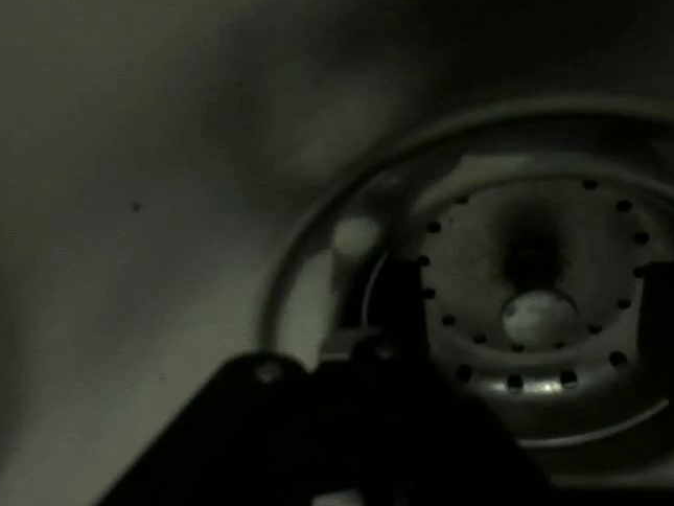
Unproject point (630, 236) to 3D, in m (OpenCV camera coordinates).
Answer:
(0.056, -0.003, 0.142)

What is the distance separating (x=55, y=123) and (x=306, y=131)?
4.1 cm

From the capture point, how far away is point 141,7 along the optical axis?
0.115 meters

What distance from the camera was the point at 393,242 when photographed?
0.142m

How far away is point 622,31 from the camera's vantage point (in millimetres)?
110

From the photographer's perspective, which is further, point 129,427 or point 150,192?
point 129,427

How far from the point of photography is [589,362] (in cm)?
16.1

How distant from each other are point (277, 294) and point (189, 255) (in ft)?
0.059

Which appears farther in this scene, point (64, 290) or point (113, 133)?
point (64, 290)

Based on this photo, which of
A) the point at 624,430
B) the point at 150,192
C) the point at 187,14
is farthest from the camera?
the point at 624,430

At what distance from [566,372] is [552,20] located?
0.082 meters

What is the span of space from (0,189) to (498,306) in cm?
9.6

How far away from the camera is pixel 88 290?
0.493 ft

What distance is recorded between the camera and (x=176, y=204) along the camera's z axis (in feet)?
0.447

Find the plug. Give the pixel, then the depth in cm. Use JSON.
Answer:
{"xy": [539, 318], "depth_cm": 15.5}

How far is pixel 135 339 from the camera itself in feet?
0.515

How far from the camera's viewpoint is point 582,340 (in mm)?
158

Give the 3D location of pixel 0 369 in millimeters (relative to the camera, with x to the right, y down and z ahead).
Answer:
(-69, 24, 165)
